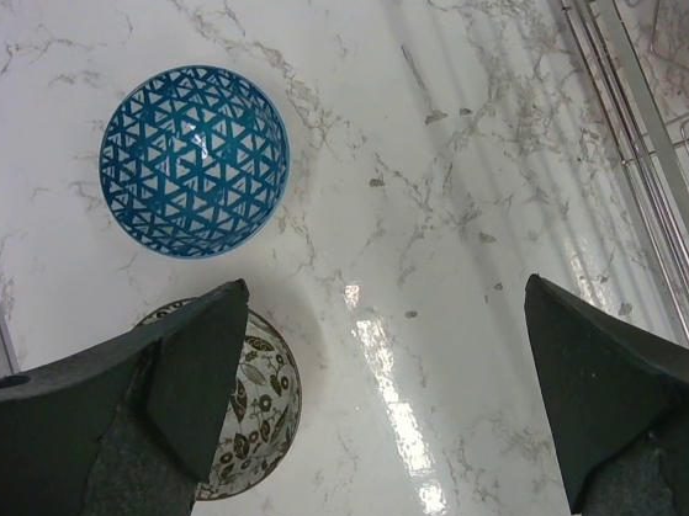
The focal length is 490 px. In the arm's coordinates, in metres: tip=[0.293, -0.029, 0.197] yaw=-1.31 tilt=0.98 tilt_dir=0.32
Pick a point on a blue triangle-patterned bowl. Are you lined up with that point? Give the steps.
Blue triangle-patterned bowl: at (195, 152)
Spot straight below the gripper: (412, 281)
Error right in the image ≈ -0.150 m
Error up in the image ≈ 0.090 m
Image right, in the arm's axes = (cos(yaw), sin(yaw)) = (cos(-1.31), sin(-1.31)) = (0.258, -0.966)
Image up, in the arm's axes = (-sin(yaw), cos(yaw)) = (0.966, 0.258)
Move = error right · image right + error up · image up = -0.150 · (0.258, -0.966) + 0.090 · (0.966, 0.258) = (0.048, 0.168) m
Goal = tip + move = (0.293, -0.029) + (0.048, 0.168) = (0.341, 0.139) m
Length of the move = √(0.048² + 0.168²) = 0.175 m
Lined up (within 0.02 m)? 0.175 ≥ 0.02, so no
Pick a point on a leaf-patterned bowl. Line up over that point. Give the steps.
Leaf-patterned bowl: at (264, 410)
Spot straight below the gripper: (412, 281)
Error right in the image ≈ -0.098 m
Error up in the image ≈ -0.086 m
Image right, in the arm's axes = (cos(yaw), sin(yaw)) = (cos(-1.31), sin(-1.31)) = (0.258, -0.966)
Image up, in the arm's axes = (-sin(yaw), cos(yaw)) = (0.966, 0.258)
Move = error right · image right + error up · image up = -0.098 · (0.258, -0.966) + (-0.086) · (0.966, 0.258) = (-0.108, 0.072) m
Goal = tip + move = (0.293, -0.029) + (-0.108, 0.072) = (0.185, 0.043) m
Length of the move = √((-0.108)² + 0.072²) = 0.130 m
Lined up to begin with (within 0.02 m)? 0.130 ≥ 0.02, so no
